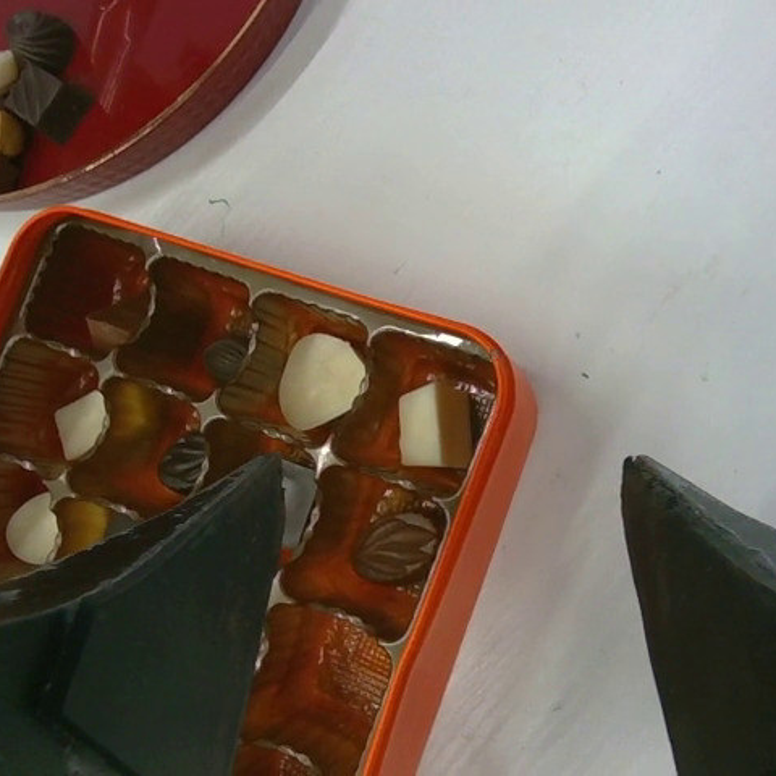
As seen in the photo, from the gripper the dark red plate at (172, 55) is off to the left.
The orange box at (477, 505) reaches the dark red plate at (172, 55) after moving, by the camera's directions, 13.0 cm left, 17.8 cm up and 10.5 cm forward.
